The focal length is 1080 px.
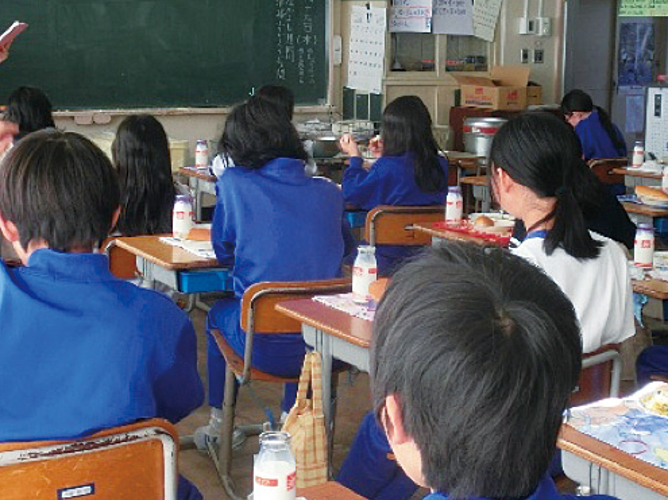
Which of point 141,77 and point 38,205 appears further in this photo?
point 141,77

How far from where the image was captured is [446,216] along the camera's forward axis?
508 cm

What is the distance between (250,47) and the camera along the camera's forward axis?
8.03 meters

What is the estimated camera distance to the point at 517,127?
280 centimetres

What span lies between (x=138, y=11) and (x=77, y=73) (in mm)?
613

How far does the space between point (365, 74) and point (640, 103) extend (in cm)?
221

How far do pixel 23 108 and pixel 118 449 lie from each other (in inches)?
131

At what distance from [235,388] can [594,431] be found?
5.78 ft

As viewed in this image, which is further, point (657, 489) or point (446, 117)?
point (446, 117)

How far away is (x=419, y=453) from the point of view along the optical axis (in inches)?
42.8

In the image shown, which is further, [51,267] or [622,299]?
[622,299]

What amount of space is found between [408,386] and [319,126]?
6943 mm

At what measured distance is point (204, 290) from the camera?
3.90 m

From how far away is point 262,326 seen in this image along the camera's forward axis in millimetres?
3427

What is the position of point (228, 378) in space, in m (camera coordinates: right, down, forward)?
(-0.36, 0.43, 3.72)

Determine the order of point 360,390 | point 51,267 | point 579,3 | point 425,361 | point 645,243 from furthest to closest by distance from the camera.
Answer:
1. point 579,3
2. point 360,390
3. point 645,243
4. point 51,267
5. point 425,361

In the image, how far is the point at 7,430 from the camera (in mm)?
2007

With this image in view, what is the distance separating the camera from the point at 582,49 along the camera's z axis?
9130mm

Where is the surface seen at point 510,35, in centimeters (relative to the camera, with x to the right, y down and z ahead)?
(146, -178, 888)

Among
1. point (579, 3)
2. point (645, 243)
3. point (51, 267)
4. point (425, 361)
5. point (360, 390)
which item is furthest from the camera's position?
point (579, 3)

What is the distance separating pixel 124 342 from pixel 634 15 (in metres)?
7.25

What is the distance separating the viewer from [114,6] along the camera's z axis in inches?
292

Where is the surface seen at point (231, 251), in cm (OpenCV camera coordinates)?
(-35, 0, 378)
